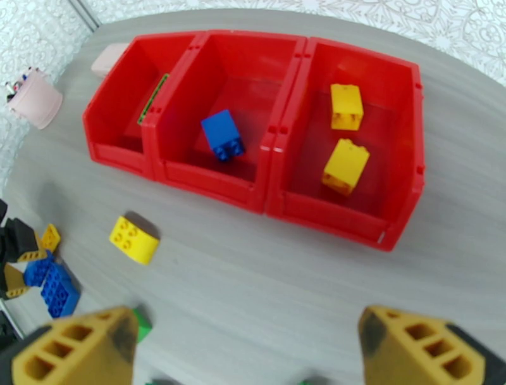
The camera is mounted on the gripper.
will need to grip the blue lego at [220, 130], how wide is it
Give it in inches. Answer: 1.3 in
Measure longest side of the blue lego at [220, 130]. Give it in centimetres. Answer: 4.8 cm
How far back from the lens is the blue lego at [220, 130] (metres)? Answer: 0.264 m
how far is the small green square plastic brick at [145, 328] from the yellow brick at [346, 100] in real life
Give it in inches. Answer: 12.5 in
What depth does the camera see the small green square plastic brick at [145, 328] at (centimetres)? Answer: 23.8 cm
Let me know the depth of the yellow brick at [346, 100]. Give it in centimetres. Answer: 24.8 cm
